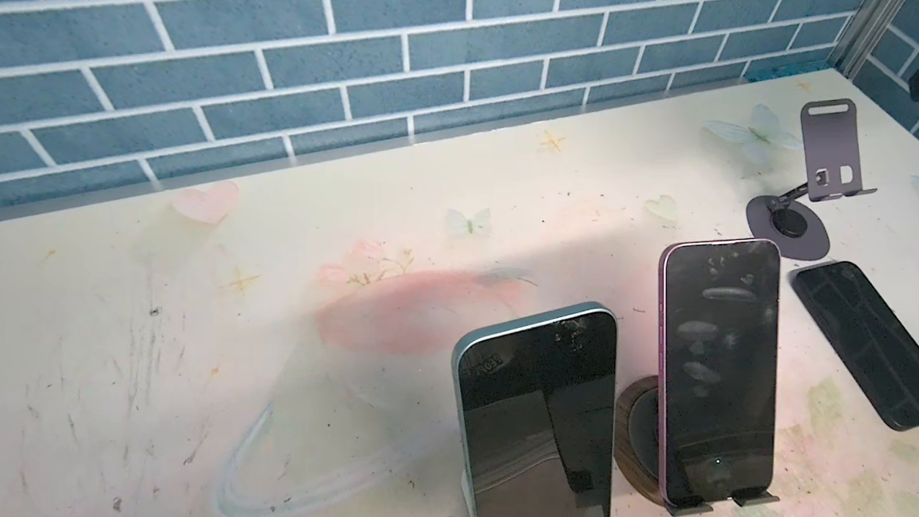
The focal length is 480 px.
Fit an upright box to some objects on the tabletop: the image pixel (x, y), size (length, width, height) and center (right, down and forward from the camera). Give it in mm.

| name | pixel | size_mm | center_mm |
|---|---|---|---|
| black smartphone | [719, 309] | [105, 68, 138] | [146, 79, 274] |

